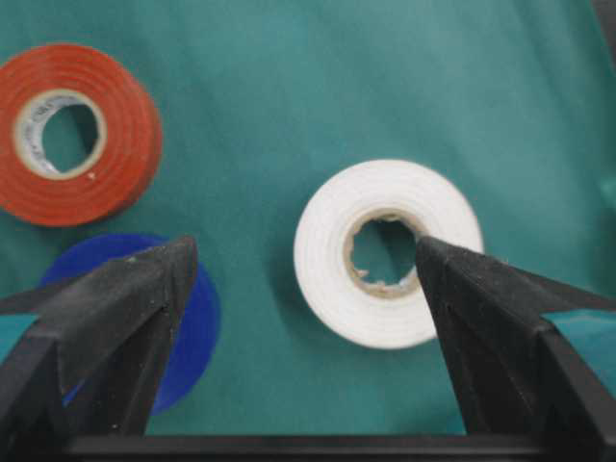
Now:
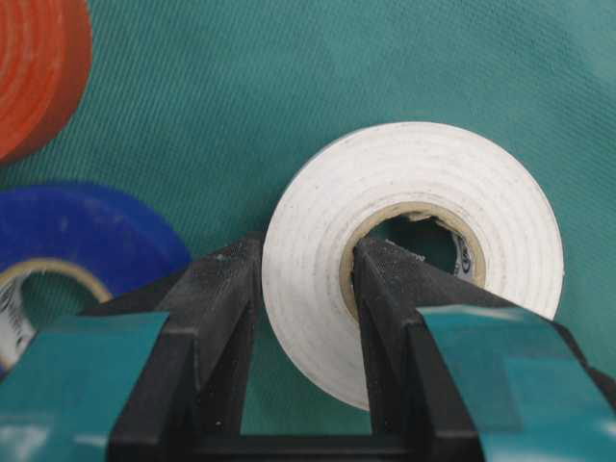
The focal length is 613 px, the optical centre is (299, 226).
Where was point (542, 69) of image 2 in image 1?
[440, 167]
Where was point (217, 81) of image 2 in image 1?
[238, 172]
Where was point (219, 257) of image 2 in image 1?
on the gripper
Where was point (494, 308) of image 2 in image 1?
on the gripper
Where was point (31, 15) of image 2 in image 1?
[131, 130]
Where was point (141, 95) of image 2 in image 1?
[190, 180]
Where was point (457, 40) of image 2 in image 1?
[387, 149]
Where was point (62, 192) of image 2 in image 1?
[141, 235]
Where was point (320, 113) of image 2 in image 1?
[302, 192]
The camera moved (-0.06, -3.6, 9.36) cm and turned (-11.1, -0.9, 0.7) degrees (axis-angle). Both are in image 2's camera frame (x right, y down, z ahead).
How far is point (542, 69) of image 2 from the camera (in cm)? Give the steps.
Same point in image 1: (440, 167)
Lens distortion: small
With the camera's turn undone = (440, 167) rotated by (11.1, 0.9, -0.7) degrees = (454, 41)
Parallax in x = 454 − 542 = -88 px
Pixels from centre = 454 − 299 = 155 px
Depth = (focal length × move right − pixels from centre × move ahead) ÷ parallax = (613 × (-0.06) − 155 × 9.36) ÷ (-88) = (-36.78 − 1450.8) ÷ (-88) = -1487.58 ÷ (-88) = 16.9 cm
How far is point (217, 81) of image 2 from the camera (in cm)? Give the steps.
Same point in image 1: (238, 172)
Lens distortion: small
With the camera's turn undone = (238, 172) rotated by (11.1, 0.9, -0.7) degrees = (244, 50)
Parallax in y = 50 − 81 = -31 px
Pixels from centre = 50 − 226 = -176 px
Depth = (focal length × move down − pixels from centre × move ahead) ÷ parallax = (613 × (-3.6) − (-176) × 9.36) ÷ (-31) = (-2206.8 − (-1647.36)) ÷ (-31) = -559.44 ÷ (-31) = 18.0 cm
